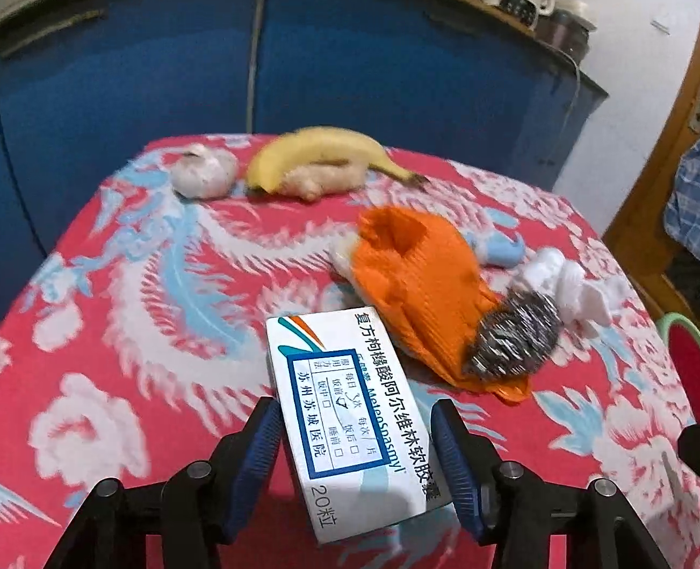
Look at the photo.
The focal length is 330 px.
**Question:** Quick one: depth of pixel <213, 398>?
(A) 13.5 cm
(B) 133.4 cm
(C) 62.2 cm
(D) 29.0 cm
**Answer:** A

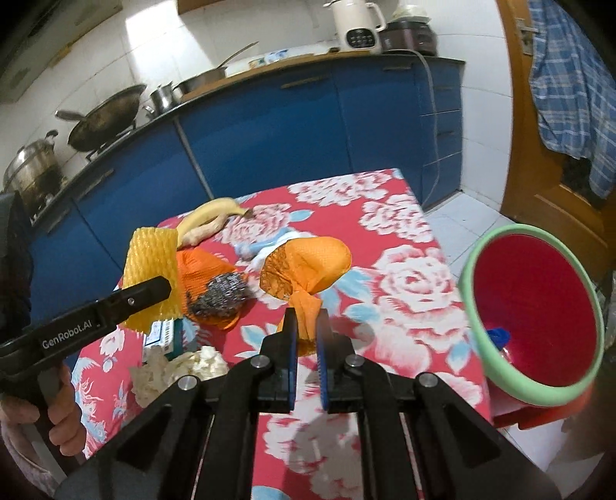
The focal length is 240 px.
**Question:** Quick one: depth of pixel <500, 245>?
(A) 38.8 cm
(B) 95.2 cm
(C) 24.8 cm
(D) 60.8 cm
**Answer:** C

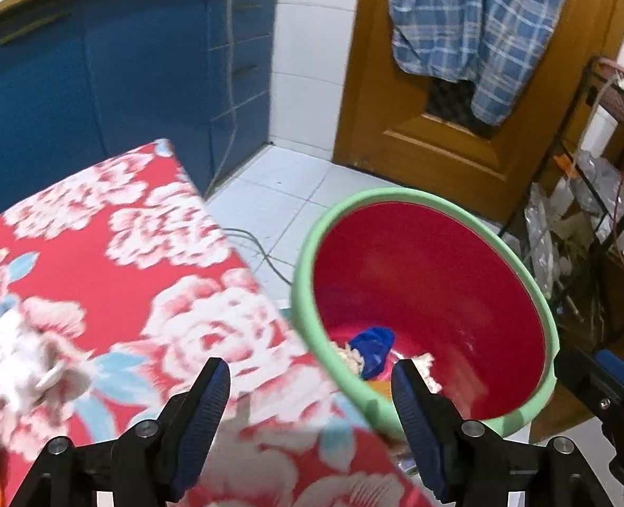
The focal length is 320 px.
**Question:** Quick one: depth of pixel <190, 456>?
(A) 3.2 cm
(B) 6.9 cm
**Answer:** B

